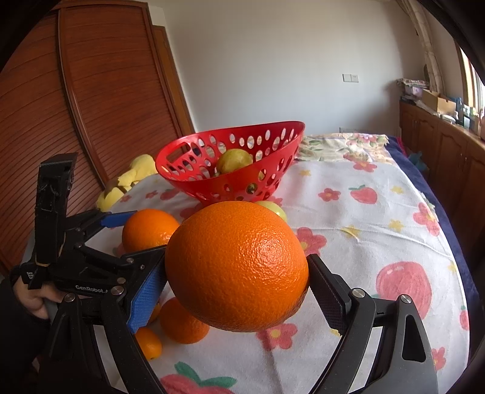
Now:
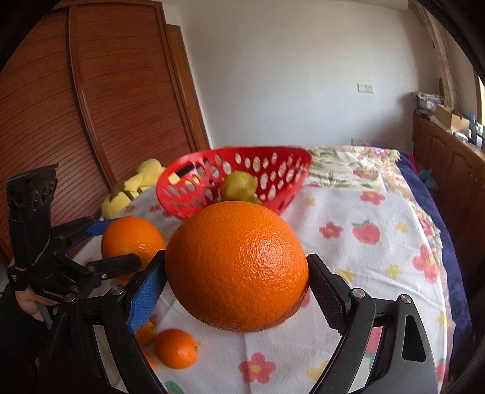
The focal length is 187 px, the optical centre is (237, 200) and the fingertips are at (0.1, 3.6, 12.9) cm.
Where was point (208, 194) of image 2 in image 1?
[205, 173]
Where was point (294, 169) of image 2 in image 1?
[288, 142]
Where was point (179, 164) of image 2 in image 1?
[175, 145]
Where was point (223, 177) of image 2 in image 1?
[219, 157]
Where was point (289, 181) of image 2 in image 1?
[283, 152]
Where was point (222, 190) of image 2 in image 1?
[219, 167]
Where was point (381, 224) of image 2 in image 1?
[377, 188]
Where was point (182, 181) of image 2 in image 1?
[180, 161]
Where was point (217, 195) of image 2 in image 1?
[214, 173]
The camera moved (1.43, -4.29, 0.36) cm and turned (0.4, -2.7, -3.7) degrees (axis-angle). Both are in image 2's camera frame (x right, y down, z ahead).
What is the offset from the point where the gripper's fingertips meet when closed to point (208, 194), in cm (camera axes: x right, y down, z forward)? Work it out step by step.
In image 1: (205, 173)
Lens distortion: small
Without the rotation = (205, 173) rotated by (-0.4, 2.7, 3.7) degrees = (216, 173)
Parallax in y = 173 - 194 = -21 px
Pixels from centre = 173 - 200 = -27 px
Depth = (focal length · move down - pixels from centre · move ahead) / parallax = (187 · (-4.29) - (-27) · 0.36) / (-21) = (-802.23 - (-9.72)) / (-21) = -792.51 / (-21) = 37.7 cm
Right of the camera = (x - centre x) · depth / focal length = (208 - 237) · 37.7 / 187 = -5.8 cm
Down from the camera = (y - centre y) · depth / focal length = (194 - 200) · 37.7 / 187 = -1.2 cm
Offset = (right, down, depth) - fingertips = (-5.8, -1.2, 37.7) - (0.1, 3.6, 12.9) = (-5.9, -4.8, 24.8) cm
Between the fingers? no
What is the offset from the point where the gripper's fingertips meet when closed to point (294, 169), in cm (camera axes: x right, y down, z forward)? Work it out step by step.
In image 1: (288, 142)
Lens distortion: too large to triangulate
Depth by eye ≈ 30.0 cm
Right of the camera ≈ 9.5 cm
Down from the camera ≈ -5.1 cm
Offset = (right, down, depth) - fingertips = (9.5, -5.1, 30.0) - (0.1, 3.6, 12.9) = (9.4, -8.7, 17.1) cm
Between the fingers? no
